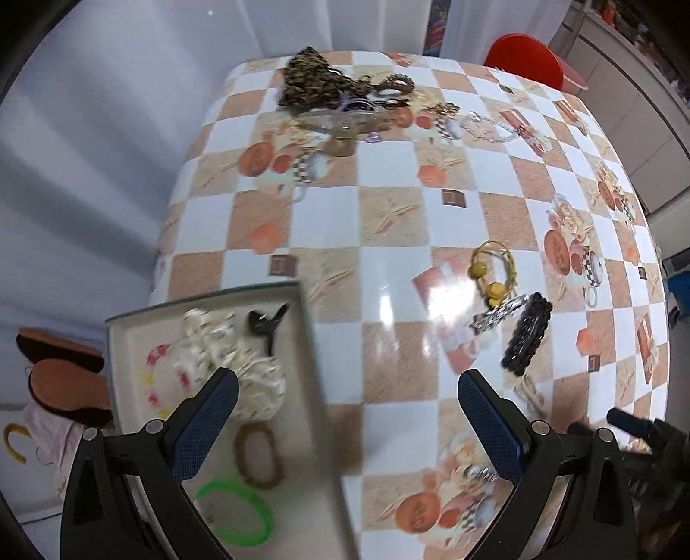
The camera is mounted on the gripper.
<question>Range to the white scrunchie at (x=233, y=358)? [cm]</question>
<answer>18.1 centimetres</answer>
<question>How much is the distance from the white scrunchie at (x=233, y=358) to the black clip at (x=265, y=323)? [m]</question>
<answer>0.037 metres</answer>
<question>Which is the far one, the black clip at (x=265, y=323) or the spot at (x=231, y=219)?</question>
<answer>The spot at (x=231, y=219)</answer>
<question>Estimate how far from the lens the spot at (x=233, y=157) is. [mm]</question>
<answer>257 millimetres</answer>
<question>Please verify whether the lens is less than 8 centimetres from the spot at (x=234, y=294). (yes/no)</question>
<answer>No</answer>
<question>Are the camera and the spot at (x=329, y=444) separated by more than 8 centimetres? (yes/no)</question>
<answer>Yes</answer>
